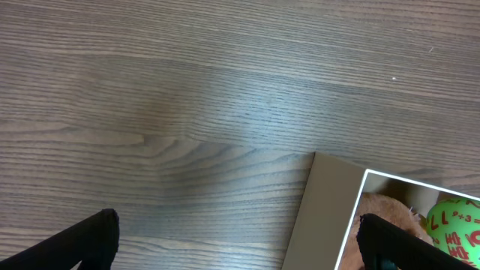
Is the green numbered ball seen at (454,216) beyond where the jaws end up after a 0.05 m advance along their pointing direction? yes
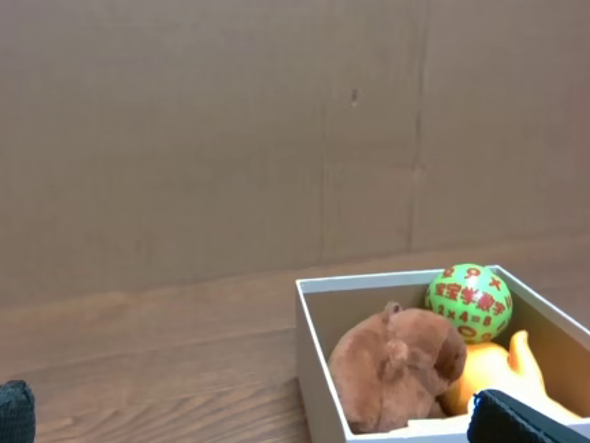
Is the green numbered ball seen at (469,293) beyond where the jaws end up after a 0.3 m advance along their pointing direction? no
